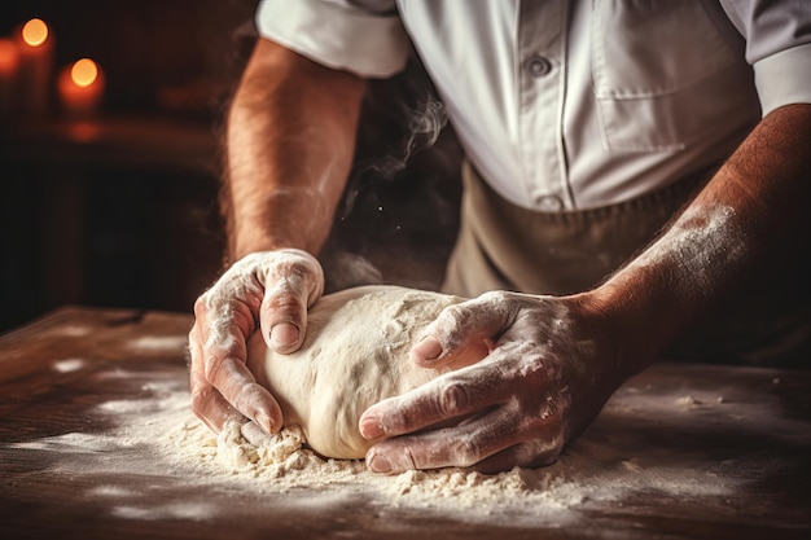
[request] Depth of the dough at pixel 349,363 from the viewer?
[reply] 1029 millimeters
